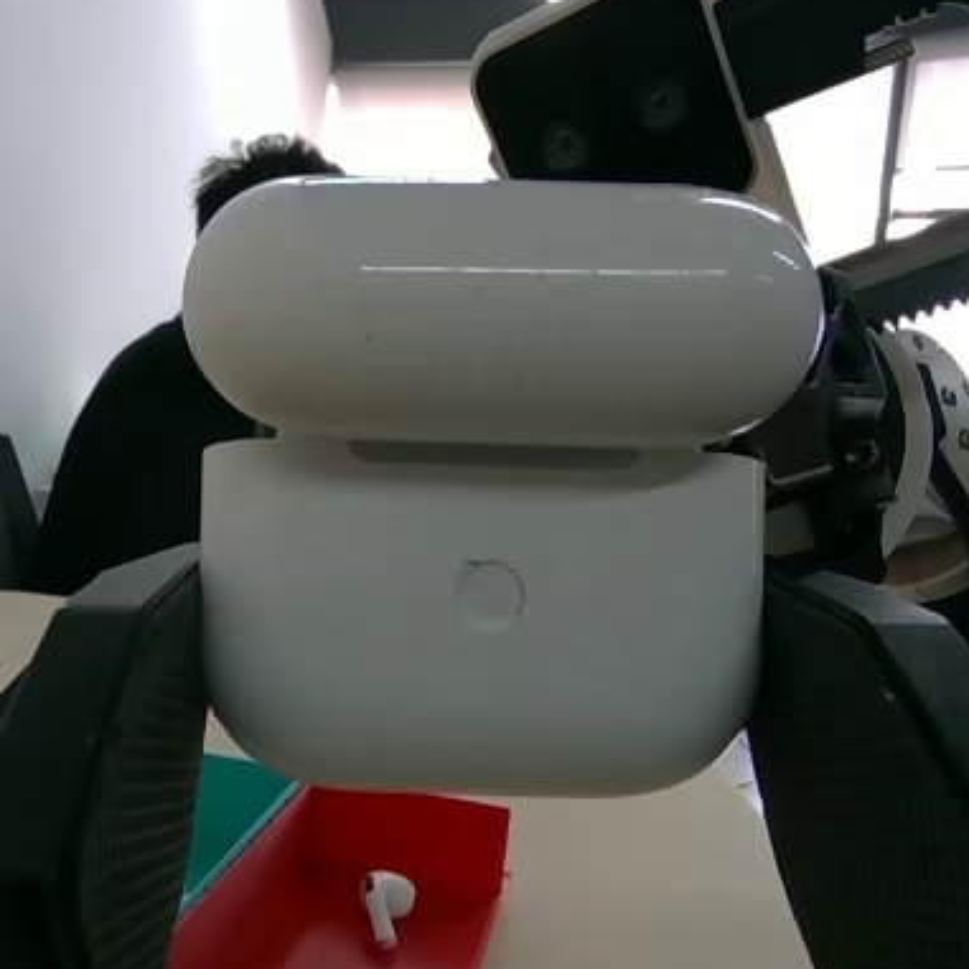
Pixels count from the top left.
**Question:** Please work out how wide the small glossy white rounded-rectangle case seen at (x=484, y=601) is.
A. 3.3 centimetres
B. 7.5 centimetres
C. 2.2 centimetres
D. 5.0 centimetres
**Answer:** D

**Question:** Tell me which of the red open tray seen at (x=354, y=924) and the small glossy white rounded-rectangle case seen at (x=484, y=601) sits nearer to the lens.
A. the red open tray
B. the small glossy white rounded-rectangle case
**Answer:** B

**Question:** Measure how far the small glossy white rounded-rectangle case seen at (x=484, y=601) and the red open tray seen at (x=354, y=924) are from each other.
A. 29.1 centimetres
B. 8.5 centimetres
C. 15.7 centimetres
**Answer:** A

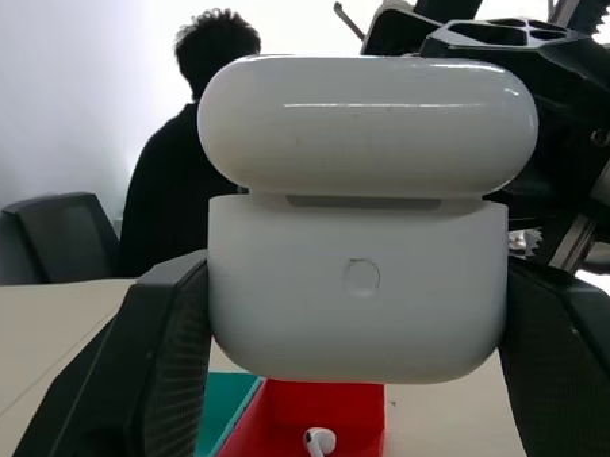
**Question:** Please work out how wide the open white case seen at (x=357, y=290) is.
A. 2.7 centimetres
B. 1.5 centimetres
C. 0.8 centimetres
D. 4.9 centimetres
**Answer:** D

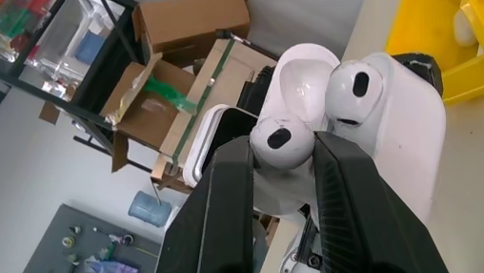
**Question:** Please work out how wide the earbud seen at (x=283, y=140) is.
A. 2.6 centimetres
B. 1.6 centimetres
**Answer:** B

